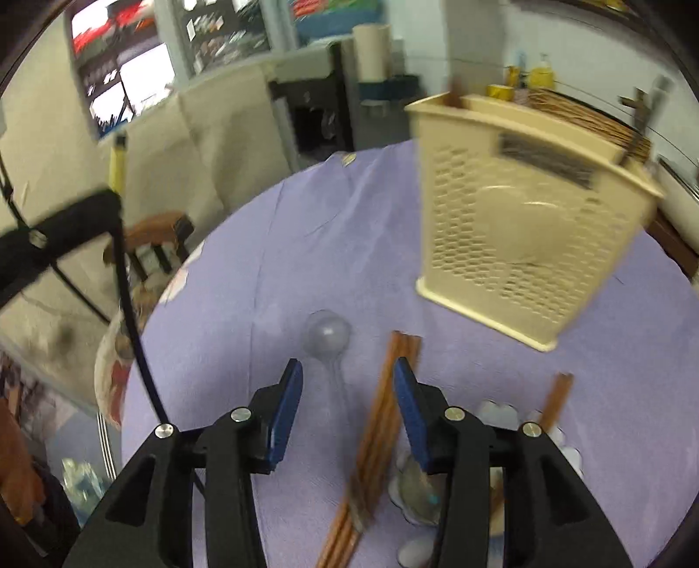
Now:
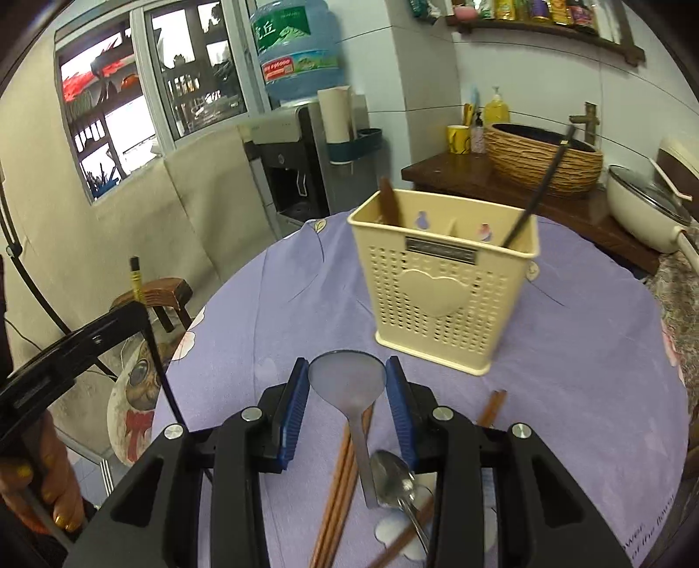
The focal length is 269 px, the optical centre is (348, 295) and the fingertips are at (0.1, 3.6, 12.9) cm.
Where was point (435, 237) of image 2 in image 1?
[544, 139]
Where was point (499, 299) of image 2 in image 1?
[608, 249]
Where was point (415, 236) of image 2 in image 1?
[516, 134]
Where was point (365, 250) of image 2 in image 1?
[431, 154]
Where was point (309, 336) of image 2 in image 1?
[328, 279]
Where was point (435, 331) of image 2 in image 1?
[505, 285]
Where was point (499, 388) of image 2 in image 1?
[565, 370]
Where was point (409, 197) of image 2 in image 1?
[483, 105]
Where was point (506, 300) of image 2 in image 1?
[615, 251]
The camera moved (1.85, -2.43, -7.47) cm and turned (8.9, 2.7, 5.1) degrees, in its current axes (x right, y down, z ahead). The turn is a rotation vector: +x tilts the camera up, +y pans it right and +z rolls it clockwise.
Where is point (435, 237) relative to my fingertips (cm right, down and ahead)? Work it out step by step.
Same point in image 1: (544, 139)
Lens distortion: too large to triangulate
Depth: about 16.9 cm
Right of the camera: about 5.7 cm
Down from the camera: about -3.9 cm
Offset = (right, down, depth) - fingertips = (5.7, -3.9, 16.9) - (0.1, 3.6, 12.9) = (5.6, -7.5, 4.0) cm
If I closed now, would that point be between the fingertips? no
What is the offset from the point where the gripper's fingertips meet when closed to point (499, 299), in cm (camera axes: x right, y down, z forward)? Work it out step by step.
Same point in image 1: (608, 249)
Lens distortion: too large to triangulate
Depth: about 17.3 cm
Right of the camera: about 10.9 cm
Down from the camera: about 0.3 cm
Offset = (right, down, depth) - fingertips = (10.9, 0.3, 17.3) - (0.1, 3.6, 12.9) = (10.8, -3.3, 4.4) cm
If I closed now, would that point be between the fingertips? no
